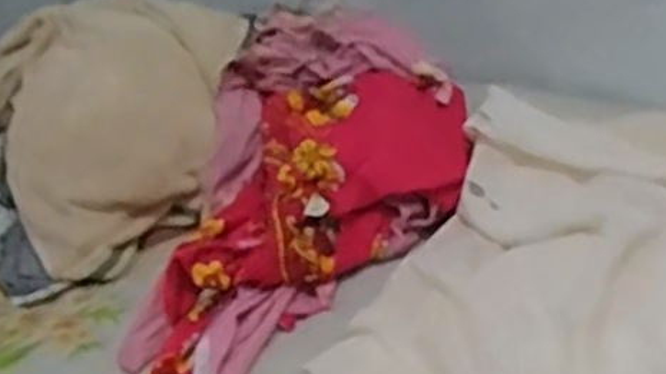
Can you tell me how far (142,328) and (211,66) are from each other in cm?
40.1

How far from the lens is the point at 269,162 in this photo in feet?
4.160

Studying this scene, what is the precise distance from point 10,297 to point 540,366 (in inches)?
25.92

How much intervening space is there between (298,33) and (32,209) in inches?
18.45

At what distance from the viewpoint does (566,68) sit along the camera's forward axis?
5.299ft

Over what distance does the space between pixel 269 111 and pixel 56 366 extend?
44.3cm

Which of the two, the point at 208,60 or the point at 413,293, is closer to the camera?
the point at 413,293

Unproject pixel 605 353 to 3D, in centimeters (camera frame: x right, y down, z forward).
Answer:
(23.1, 14.1, 82.3)

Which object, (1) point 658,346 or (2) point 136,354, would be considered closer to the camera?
(1) point 658,346

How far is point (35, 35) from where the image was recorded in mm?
1358

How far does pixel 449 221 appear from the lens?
3.904 ft

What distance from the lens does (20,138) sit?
1292 mm

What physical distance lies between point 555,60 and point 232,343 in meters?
0.822

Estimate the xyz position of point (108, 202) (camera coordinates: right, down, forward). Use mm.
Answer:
(-271, 20, 1250)

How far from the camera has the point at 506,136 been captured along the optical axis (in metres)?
1.207

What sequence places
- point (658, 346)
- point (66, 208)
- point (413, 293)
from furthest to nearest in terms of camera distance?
point (66, 208), point (413, 293), point (658, 346)

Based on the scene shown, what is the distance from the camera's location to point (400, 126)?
1.207 metres

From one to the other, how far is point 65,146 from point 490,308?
23.87 inches

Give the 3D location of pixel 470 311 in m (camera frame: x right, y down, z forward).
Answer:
(0.133, 0.120, 0.946)

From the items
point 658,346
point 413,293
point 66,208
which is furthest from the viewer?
point 66,208

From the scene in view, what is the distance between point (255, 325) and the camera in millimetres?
1063

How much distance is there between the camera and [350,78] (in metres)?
1.326
